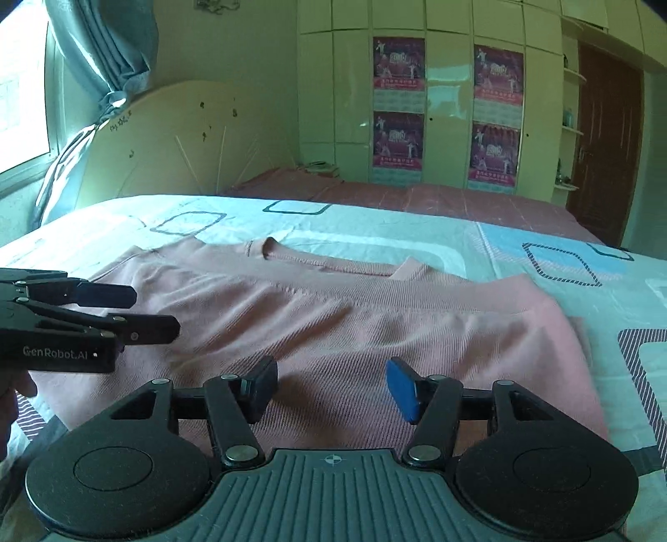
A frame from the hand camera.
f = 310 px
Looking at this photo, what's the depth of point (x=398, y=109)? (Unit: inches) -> 79.0 in
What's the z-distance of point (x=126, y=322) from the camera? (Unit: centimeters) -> 14.3 cm
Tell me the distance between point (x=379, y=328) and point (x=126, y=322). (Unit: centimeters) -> 17.1 cm
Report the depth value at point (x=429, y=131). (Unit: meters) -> 2.025 m
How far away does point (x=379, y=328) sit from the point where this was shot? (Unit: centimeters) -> 22.8 cm
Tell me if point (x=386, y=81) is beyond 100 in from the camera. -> No
